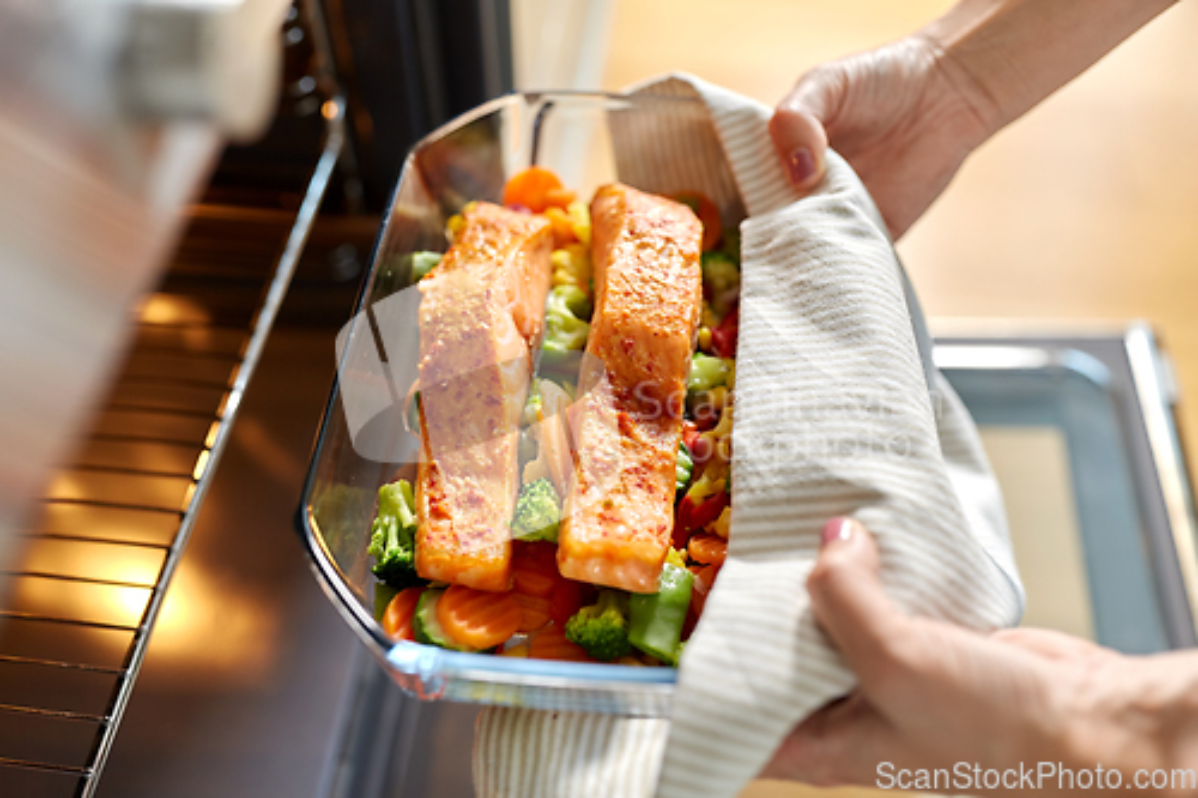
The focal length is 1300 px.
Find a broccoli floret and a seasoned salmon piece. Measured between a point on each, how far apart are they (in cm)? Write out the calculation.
Broccoli floret: pixel (396, 535), depth ≈ 53.7 cm
Seasoned salmon piece: pixel (631, 387), depth ≈ 56.9 cm
Gap in the image plane ≈ 11.6 cm
Depth gap = 56.9 - 53.7 = 3.2 cm
Straight-line distance = sqrt(gap in the image plane^2 + depth gap^2) = sqrt(11.6^2 + 3.2^2) = 12.0 cm
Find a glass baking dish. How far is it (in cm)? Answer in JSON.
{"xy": [389, 377], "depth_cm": 56.9}
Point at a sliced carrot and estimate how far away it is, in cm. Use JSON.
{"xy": [478, 617], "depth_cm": 52.1}
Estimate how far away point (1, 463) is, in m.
0.546
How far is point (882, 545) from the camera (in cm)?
48.9
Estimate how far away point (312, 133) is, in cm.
76.5
